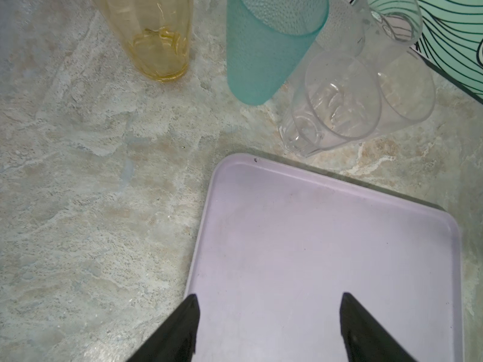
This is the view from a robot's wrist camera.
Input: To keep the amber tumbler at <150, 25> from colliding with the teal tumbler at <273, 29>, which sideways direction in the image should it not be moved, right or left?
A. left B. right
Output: B
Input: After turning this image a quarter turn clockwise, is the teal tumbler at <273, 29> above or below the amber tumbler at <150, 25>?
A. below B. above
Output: A
